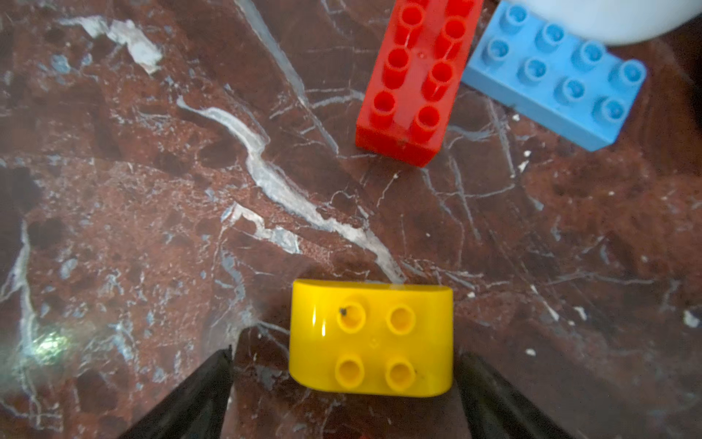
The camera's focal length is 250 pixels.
Tell me how far into the scene the light-blue eight-stud brick at (554, 72) sits, measured from the camera.
Options: 23mm | 48mm | 100mm
100mm
Compared with the jaws, is the yellow four-stud brick at (370, 338) on the left or the right?
Options: left | right
right
How close are the fingertips to the red eight-stud brick at (414, 79), distance-wise?
Options: 167mm | 103mm | 272mm
103mm
Should the arm shift up or down, in the image from its camera, to be aimed at the light-blue eight-stud brick at (554, 72)?
Options: down | up
up
sideways move needed to align with the light-blue eight-stud brick at (554, 72)?
Options: left: 88mm | right: 88mm
right: 88mm
by how far is the yellow four-stud brick at (370, 338) above or below the gripper axis in the wrist cam image
Roughly is fine.
Up: 17mm
